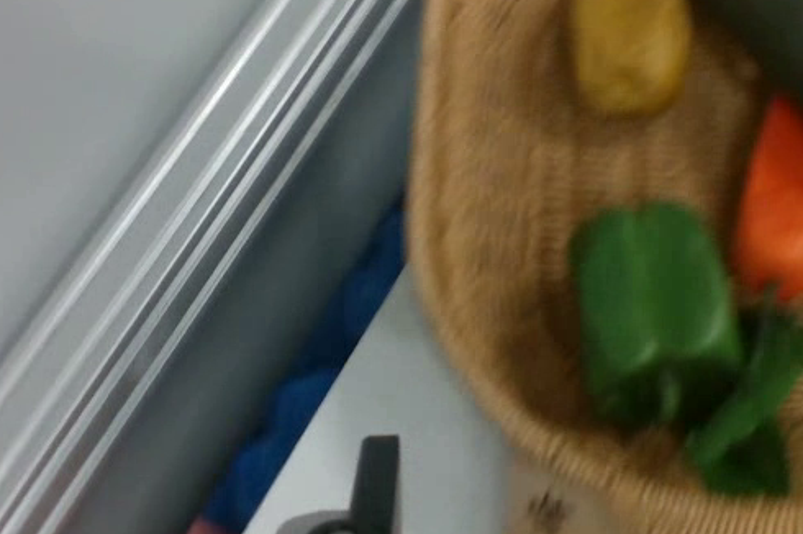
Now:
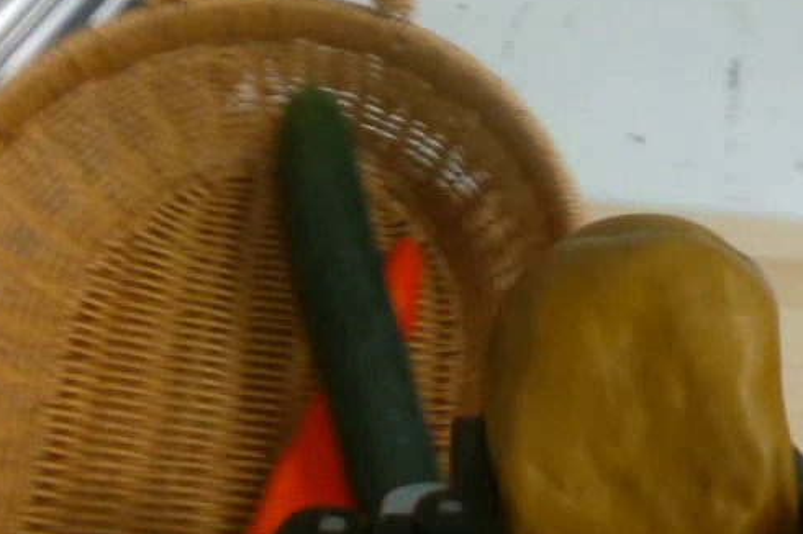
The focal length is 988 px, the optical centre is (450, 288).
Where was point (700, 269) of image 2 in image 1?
out of view
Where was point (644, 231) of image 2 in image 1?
out of view
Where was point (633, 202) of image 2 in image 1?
out of view
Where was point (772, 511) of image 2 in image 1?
out of view
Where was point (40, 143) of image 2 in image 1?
out of view
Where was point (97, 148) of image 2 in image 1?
out of view
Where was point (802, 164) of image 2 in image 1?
out of view
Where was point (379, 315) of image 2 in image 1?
out of view
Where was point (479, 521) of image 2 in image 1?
out of view
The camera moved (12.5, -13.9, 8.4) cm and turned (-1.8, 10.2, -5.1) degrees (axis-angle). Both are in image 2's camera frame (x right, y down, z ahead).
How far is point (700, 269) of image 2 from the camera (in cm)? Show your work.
Match in image 1: out of view, so can't triangulate
Depth by eye ~ 14.7 cm
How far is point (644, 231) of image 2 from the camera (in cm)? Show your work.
Match in image 1: out of view, so can't triangulate
Depth by eye ~ 15.6 cm
